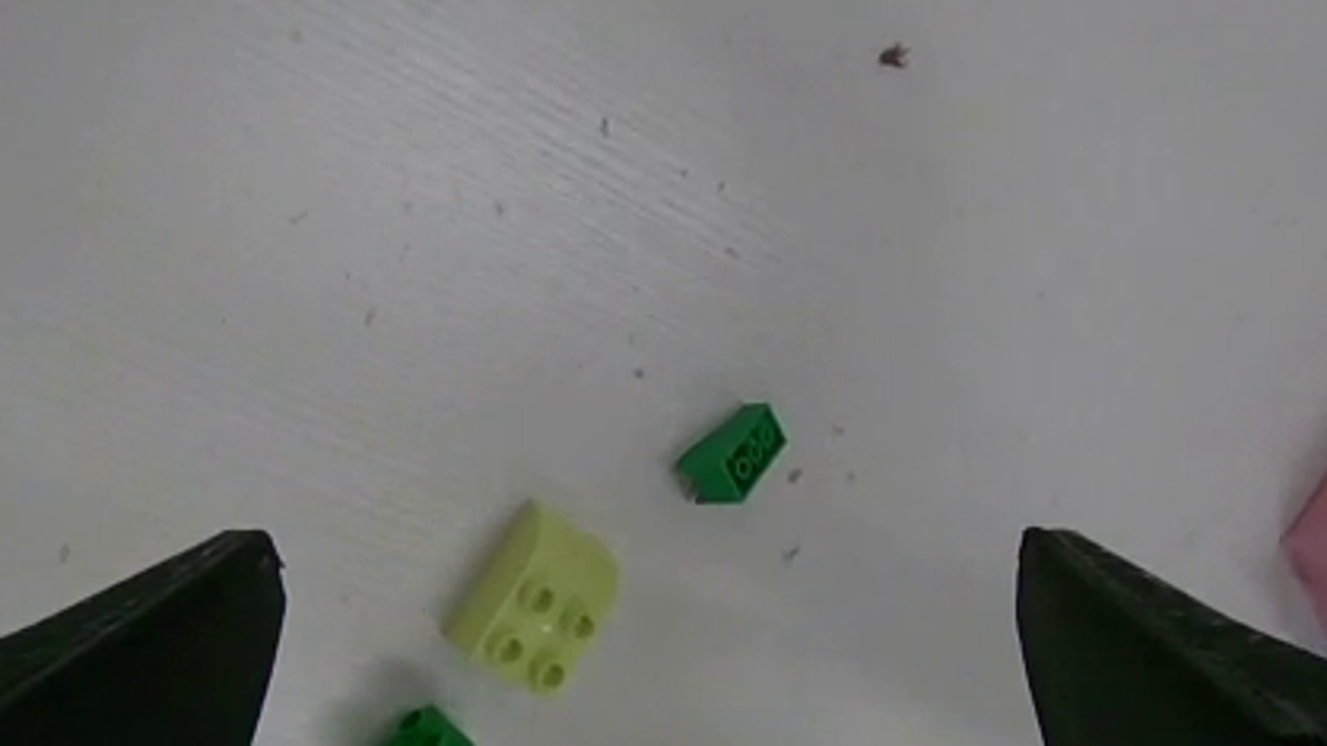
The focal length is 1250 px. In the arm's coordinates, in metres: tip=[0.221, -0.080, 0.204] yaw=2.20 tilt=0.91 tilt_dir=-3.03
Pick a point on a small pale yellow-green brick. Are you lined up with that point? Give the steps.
Small pale yellow-green brick: at (528, 617)
Spot straight below the gripper: (249, 398)
Error right in the image ≈ 0.068 m
Error up in the image ≈ -0.064 m
Image right, in the arm's axes = (cos(yaw), sin(yaw)) = (cos(2.20), sin(2.20)) = (-0.589, 0.808)
Image up, in the arm's axes = (-sin(yaw), cos(yaw)) = (-0.808, -0.589)
Move = error right × image right + error up × image up = 0.068 × (-0.589, 0.808) + (-0.064) × (-0.808, -0.589) = (0.012, 0.093) m
Goal = tip + move = (0.221, -0.080) + (0.012, 0.093) = (0.233, 0.013) m
Length of the move = √(0.012² + 0.093²) = 0.094 m
Lined up (within 0.02 m)? 0.094 ≥ 0.02, so no
